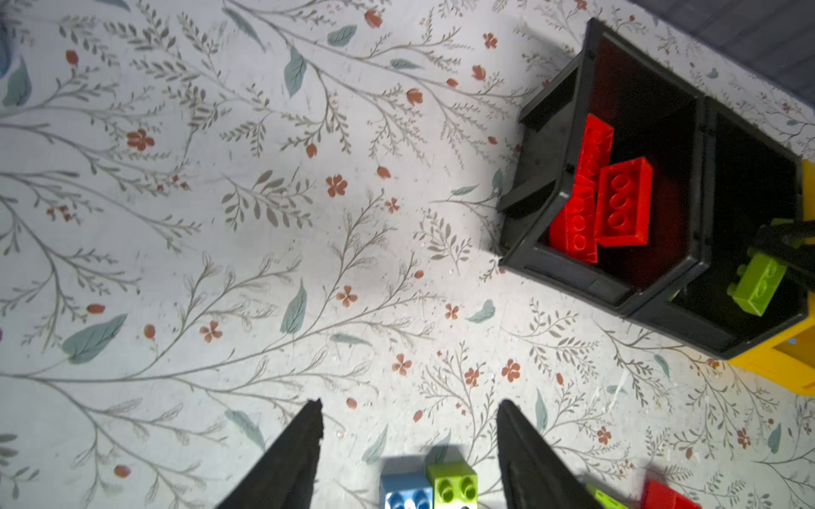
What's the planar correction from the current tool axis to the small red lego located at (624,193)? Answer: Right by 0.179 meters / up by 0.023 meters.
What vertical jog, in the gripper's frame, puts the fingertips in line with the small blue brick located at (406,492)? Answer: Down by 0.119 meters.
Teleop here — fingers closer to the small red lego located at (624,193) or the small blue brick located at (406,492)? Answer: The small blue brick.
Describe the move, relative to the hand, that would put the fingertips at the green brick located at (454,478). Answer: Right by 0.031 meters / down by 0.122 meters / forward by 0.044 meters.
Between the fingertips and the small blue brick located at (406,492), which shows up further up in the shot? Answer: The fingertips.
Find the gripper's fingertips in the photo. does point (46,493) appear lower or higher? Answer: Lower.
